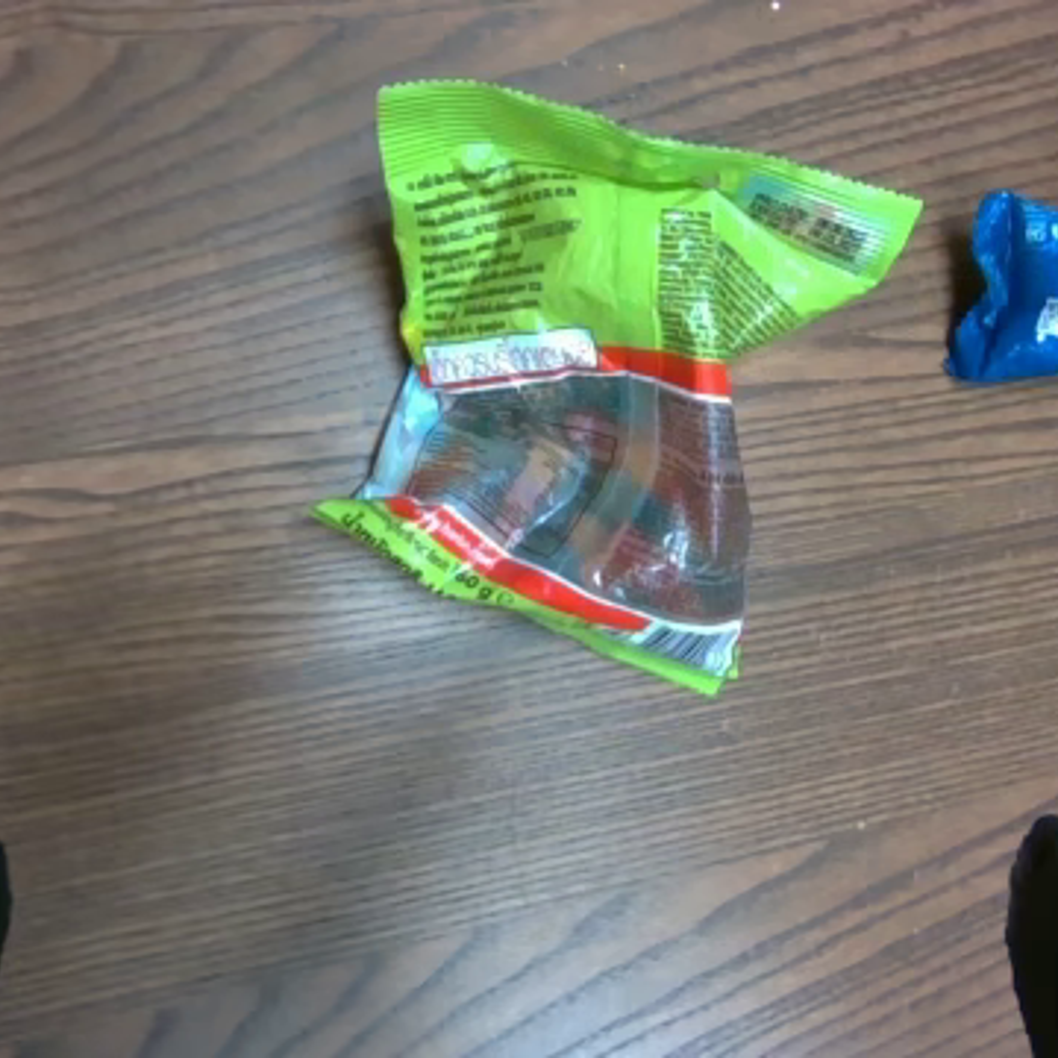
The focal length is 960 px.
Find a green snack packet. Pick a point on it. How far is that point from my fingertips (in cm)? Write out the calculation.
Where the fingertips would meet: at (486, 870), depth ≈ 9.5 cm
Green snack packet: at (618, 254), depth ≈ 24.8 cm
Ahead = object depth - fingertip depth = 24.8 - 9.5 = 15.3 cm
Right of the fingertips ≈ 3.3 cm
Down from the fingertips ≈ -10.6 cm
Distance = √(ahead² + right² + down²) = √(15.3² + 3.3² + (-10.6)²) = 18.9 cm
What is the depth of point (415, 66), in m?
0.30
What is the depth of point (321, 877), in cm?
28.5
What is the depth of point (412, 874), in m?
0.29
